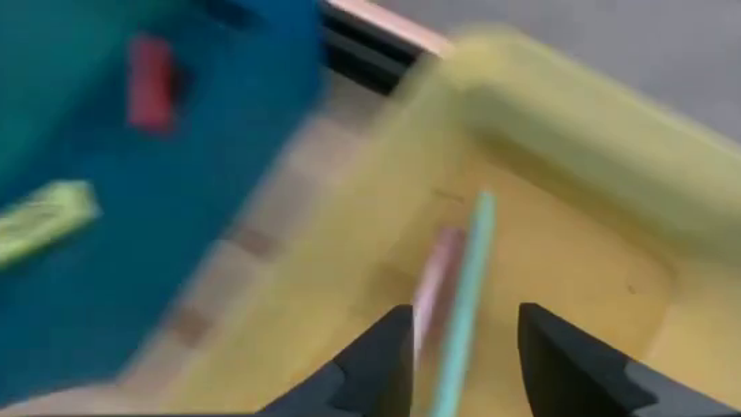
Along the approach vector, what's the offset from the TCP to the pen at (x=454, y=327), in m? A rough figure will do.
0.05 meters
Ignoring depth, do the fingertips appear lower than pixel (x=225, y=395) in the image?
no
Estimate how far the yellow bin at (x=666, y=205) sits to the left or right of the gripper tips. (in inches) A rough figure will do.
right 3 inches
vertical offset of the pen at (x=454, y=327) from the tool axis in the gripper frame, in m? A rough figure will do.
down 0.03 meters
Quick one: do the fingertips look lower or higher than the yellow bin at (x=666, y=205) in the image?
lower
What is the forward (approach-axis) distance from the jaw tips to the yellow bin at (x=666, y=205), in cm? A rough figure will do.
7 centimeters
